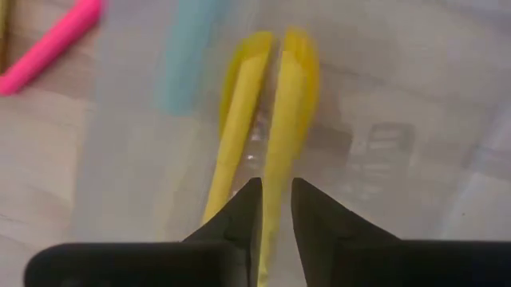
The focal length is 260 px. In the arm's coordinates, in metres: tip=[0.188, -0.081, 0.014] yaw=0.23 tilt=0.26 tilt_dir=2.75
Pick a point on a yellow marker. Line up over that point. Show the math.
Yellow marker: pixel (275, 143)
Spot straight below the gripper: (285, 169)
Error right in the picture ≈ -0.006 m
Error up in the picture ≈ 0.015 m
Picture right, in the arm's axes = (cos(yaw), sin(yaw)) = (cos(0.23), sin(0.23)) = (0.974, 0.228)
Picture up, in the arm's axes = (-sin(yaw), cos(yaw)) = (-0.228, 0.974)
Move = error right × picture right + error up × picture up = -0.006 × (0.974, 0.228) + 0.015 × (-0.228, 0.974) = (-0.009, 0.013) m
Target = tip + move = (0.188, -0.081) + (-0.009, 0.013) = (0.179, -0.068) m
Distance to move = √((-0.009)² + 0.013²) = 0.016 m
Lined up before moving (within 0.02 m)? 0.016 < 0.02, so yes
